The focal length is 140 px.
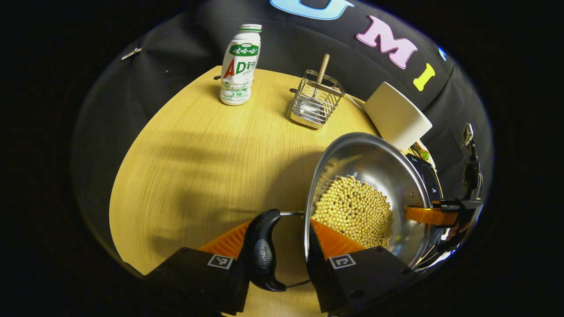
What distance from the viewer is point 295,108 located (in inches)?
9.62

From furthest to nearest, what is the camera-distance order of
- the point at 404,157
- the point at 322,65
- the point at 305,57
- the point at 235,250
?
the point at 305,57 > the point at 322,65 > the point at 404,157 > the point at 235,250

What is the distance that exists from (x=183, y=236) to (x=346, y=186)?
24.4 cm

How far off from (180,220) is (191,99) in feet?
0.86

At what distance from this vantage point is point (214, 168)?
0.546 feet

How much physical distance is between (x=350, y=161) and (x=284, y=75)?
1.385 ft

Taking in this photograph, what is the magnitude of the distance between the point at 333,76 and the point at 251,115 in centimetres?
52.0

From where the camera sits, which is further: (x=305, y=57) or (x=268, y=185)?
(x=305, y=57)

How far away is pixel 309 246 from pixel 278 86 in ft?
1.33

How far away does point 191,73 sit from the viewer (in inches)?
14.35

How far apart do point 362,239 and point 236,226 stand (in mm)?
187

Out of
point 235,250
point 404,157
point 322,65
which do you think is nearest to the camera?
point 235,250

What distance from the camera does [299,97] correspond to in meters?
0.23

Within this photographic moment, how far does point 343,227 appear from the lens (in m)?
0.17

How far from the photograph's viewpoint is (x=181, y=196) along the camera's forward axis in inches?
5.16

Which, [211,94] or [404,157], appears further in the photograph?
[211,94]

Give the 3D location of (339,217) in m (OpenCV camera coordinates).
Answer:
(0.078, 0.091, 0.181)

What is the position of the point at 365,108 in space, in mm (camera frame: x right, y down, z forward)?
(296, -223, 429)

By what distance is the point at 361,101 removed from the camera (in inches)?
20.29

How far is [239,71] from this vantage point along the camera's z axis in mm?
183

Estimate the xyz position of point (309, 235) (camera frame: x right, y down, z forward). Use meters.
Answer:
(0.021, 0.071, 0.105)

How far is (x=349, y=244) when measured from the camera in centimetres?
8.6

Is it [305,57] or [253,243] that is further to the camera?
[305,57]
